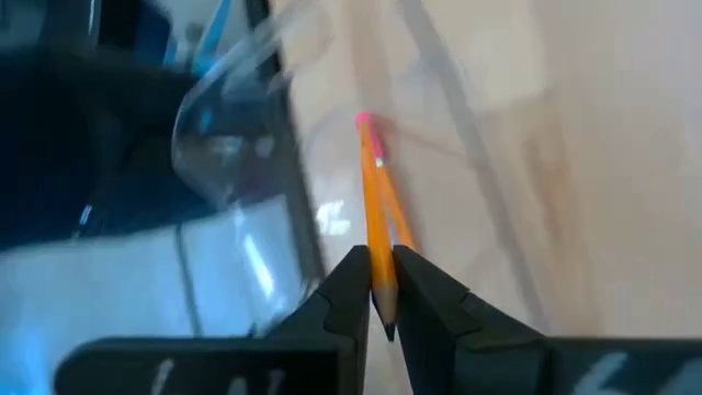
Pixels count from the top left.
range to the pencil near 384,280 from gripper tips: 0.6 inches
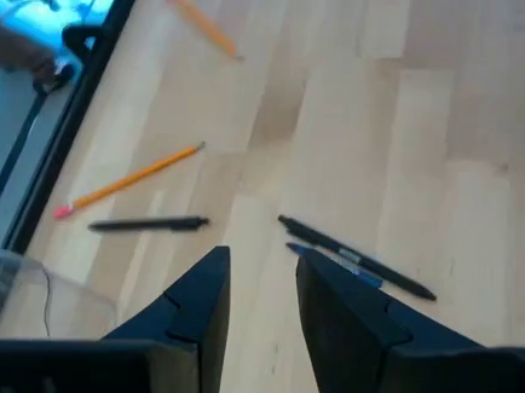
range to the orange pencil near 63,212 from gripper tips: 16.0 inches
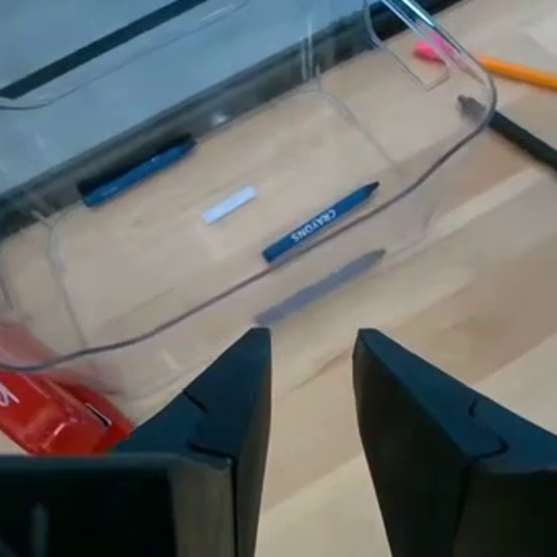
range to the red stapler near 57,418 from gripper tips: 7.2 inches
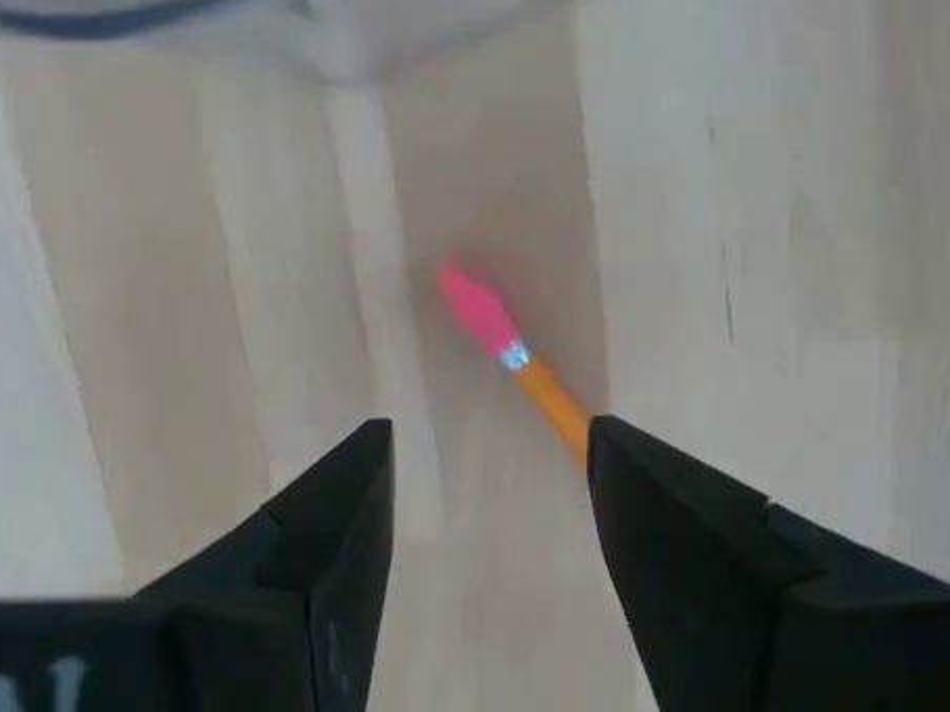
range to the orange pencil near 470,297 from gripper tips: 2.9 inches
